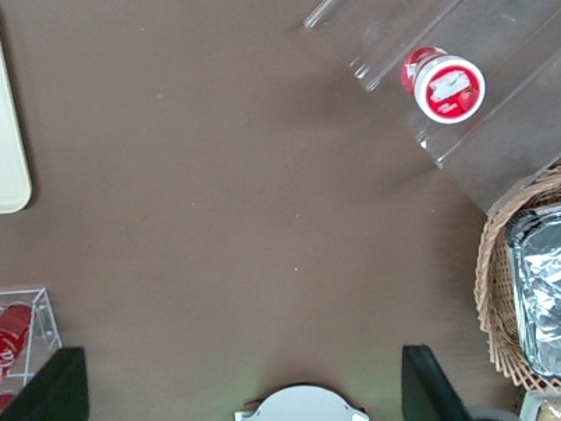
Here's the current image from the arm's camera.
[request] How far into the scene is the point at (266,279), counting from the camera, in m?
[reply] Its depth is about 0.703 meters.
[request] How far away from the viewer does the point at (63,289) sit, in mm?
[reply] Maybe 709 millimeters.
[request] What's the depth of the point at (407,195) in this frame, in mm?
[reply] The camera is 656 millimeters from the point at (407,195).
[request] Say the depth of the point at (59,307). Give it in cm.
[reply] Close to 72.1 centimeters.
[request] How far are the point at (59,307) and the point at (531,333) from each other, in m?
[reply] Roughly 0.565 meters in a straight line.
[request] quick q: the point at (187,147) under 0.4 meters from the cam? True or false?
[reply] False
